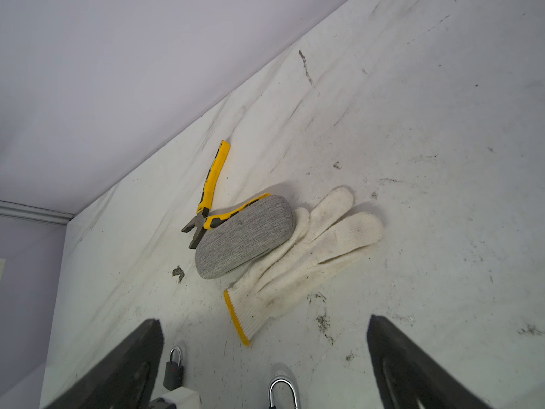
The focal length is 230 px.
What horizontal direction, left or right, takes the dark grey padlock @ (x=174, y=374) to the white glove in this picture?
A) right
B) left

A

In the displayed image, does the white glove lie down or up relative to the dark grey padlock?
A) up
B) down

A

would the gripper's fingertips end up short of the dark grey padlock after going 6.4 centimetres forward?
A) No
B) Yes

B

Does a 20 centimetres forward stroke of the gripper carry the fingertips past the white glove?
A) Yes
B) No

A

